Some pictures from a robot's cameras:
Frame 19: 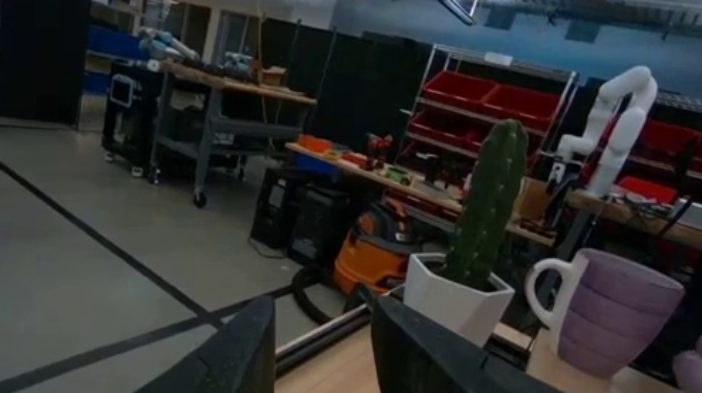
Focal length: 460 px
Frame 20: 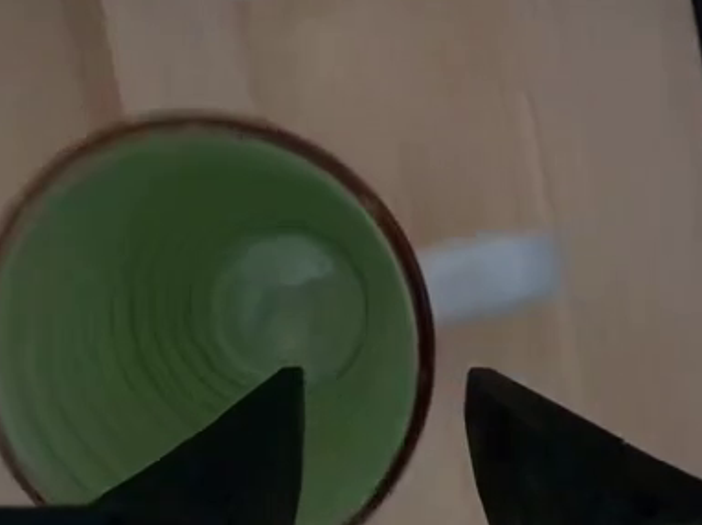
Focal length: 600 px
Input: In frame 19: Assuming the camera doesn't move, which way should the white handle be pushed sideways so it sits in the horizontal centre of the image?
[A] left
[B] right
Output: A
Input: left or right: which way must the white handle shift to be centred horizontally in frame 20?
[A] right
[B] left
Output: B
